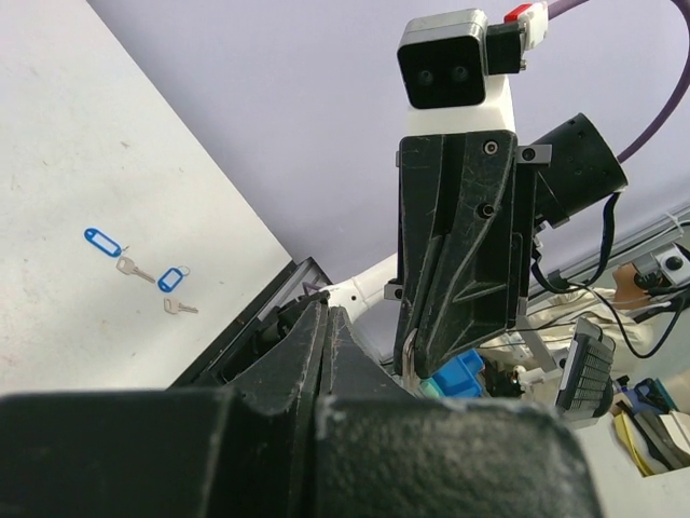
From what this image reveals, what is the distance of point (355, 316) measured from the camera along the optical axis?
591 millimetres

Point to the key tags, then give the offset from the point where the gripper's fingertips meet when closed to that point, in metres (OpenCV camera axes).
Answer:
[105,240], offset (-0.299, -0.048, 0.390)

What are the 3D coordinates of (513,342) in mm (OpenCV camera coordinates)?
(567, 260, 1400)

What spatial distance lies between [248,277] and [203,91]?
0.396m

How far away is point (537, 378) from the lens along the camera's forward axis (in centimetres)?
145.2

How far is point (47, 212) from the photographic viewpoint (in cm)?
49.5

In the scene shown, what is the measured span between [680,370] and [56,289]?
10.816 feet

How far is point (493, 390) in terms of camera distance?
4.763 feet

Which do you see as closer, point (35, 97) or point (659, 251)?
point (35, 97)

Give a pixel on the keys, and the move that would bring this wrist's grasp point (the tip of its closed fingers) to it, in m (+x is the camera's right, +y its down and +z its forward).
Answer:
(134, 268), offset (-0.267, -0.012, 0.402)

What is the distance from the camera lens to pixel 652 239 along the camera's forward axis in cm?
69.5

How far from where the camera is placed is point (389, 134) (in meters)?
0.777

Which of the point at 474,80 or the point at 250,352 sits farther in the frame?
the point at 250,352

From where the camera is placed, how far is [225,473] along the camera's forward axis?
0.126 feet

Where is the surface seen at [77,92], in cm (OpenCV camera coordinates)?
(-40.0, -25.8, 63.1)

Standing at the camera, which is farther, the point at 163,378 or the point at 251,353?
the point at 251,353

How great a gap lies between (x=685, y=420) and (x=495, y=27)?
2.988m

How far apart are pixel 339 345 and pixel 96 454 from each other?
0.241 feet

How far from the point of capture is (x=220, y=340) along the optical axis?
61.0cm
